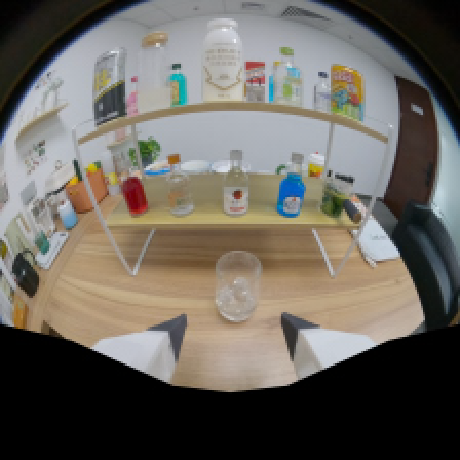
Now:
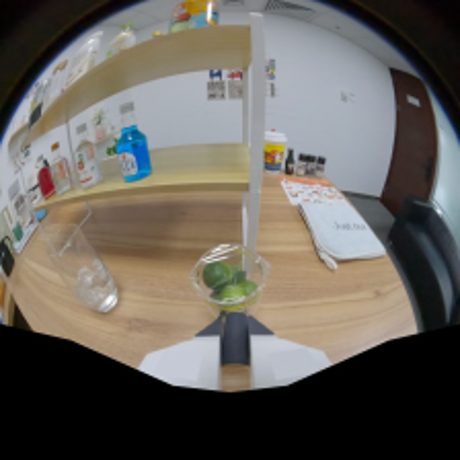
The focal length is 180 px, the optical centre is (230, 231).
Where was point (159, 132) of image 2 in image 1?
[176, 134]
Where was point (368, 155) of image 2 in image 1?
[373, 159]
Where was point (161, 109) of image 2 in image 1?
hidden
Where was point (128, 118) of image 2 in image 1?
[299, 169]
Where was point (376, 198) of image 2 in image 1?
[379, 199]
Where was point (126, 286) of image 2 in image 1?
hidden
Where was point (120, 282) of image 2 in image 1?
hidden
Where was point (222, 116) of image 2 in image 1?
[241, 120]
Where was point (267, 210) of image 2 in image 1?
hidden
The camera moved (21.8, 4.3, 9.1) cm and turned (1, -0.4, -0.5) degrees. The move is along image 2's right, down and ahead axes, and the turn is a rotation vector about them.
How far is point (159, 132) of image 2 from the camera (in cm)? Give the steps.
Match in image 1: (176, 134)
Lens distortion: too large to triangulate
Depth by eye ≈ 171.9 cm
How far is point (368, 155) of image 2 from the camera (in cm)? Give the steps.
Match in image 1: (373, 159)
Lens distortion: too large to triangulate
Depth by eye ≈ 169.0 cm
